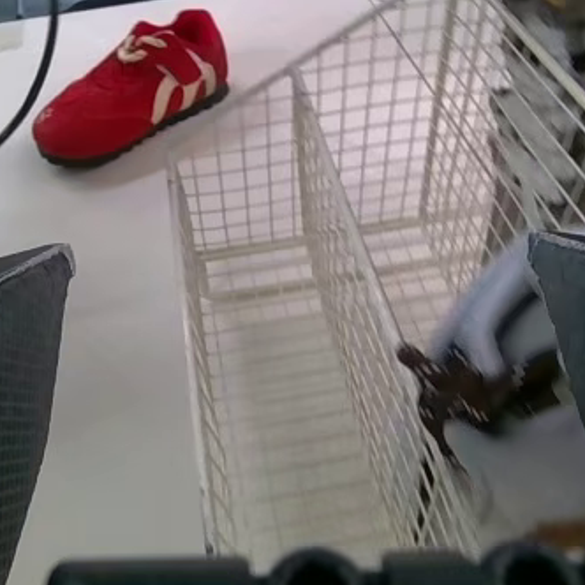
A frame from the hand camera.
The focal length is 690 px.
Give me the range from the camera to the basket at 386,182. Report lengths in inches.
Approximately 18.1 inches
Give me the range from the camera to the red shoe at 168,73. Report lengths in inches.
Approximately 19.7 inches
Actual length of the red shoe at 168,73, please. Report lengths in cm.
Approximately 15.6 centimeters
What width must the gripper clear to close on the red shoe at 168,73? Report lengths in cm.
Approximately 6.9 centimeters
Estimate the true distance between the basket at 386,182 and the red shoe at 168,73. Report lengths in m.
Approximately 0.177 meters
